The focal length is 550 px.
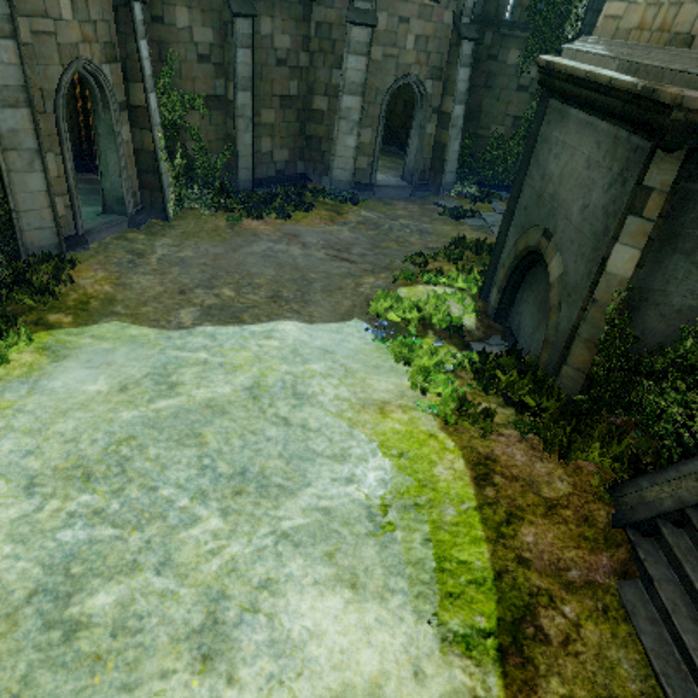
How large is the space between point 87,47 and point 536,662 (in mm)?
14817

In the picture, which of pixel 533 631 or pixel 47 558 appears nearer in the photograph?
pixel 47 558

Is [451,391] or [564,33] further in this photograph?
[564,33]

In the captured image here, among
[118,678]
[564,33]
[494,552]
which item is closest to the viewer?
[118,678]

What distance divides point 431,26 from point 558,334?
50.0ft

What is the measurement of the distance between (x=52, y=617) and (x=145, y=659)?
3.37 feet

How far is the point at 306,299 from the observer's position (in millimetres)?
12723

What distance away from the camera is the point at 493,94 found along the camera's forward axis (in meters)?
23.0

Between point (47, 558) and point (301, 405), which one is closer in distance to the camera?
point (47, 558)

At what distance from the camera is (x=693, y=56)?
757cm

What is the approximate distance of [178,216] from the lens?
1661 centimetres

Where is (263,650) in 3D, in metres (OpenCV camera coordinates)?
(-0.86, 3.01, 5.21)

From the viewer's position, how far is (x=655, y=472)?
776 cm

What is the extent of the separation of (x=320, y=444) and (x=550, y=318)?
476 centimetres

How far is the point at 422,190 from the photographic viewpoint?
74.7ft

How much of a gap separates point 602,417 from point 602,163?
4.00m

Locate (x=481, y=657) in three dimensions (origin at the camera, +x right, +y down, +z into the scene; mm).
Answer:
(1398, 3305, 5684)

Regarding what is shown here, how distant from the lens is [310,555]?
6176 millimetres

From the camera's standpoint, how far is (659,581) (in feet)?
21.9

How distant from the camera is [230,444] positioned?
24.9 ft

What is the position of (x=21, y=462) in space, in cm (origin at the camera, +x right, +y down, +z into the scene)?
(-419, 146, 677)

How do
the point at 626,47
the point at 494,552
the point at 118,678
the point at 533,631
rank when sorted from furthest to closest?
the point at 626,47, the point at 494,552, the point at 533,631, the point at 118,678

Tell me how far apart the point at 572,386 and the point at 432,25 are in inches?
632
